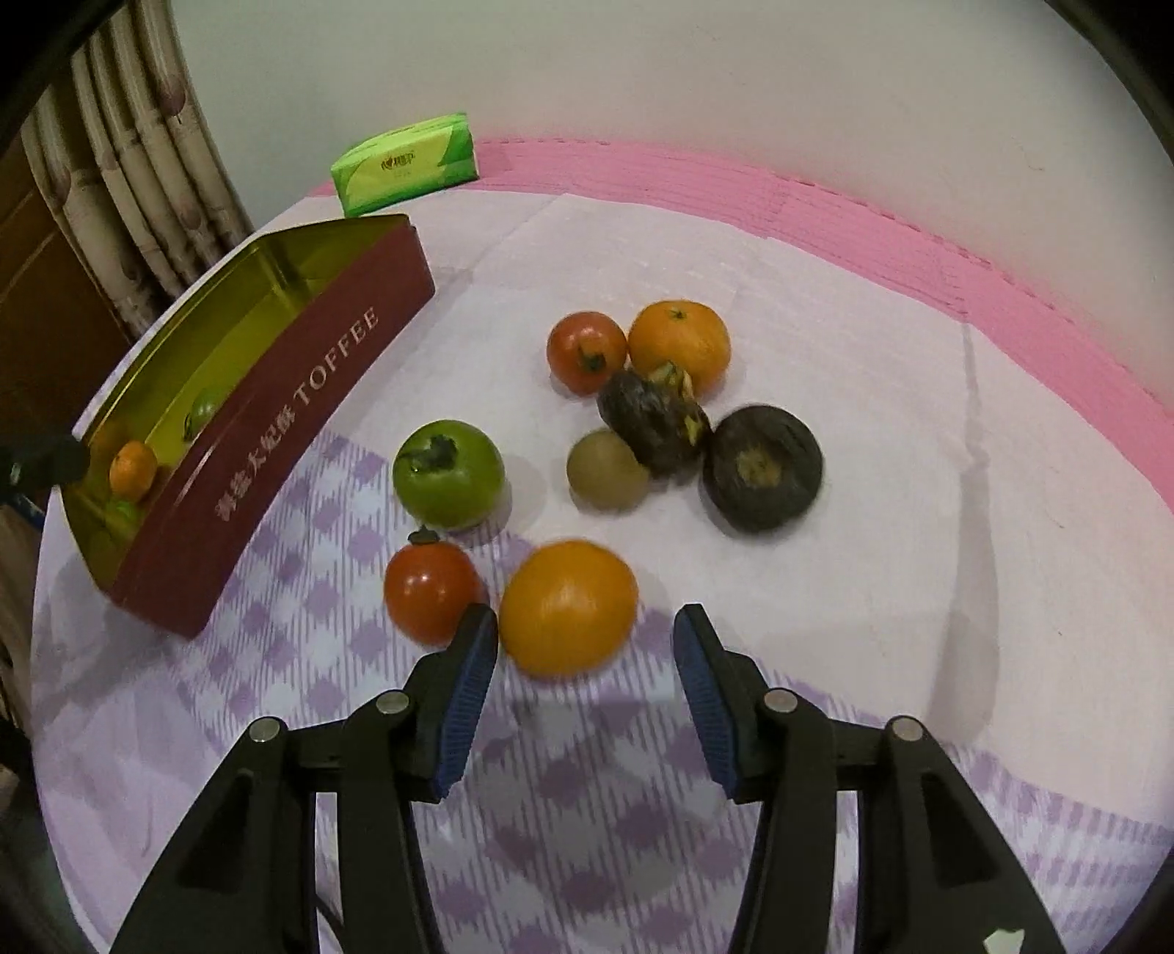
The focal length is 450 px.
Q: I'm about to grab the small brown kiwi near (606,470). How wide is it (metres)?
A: 0.023 metres.
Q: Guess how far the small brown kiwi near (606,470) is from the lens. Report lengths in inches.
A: 5.4 inches.
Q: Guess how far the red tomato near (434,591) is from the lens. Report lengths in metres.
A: 0.113 metres.
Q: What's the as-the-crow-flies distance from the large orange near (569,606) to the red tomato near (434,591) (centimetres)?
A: 3.7 centimetres.
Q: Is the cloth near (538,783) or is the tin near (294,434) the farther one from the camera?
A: The tin.
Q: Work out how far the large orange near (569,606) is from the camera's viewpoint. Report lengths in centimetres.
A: 10.7 centimetres.
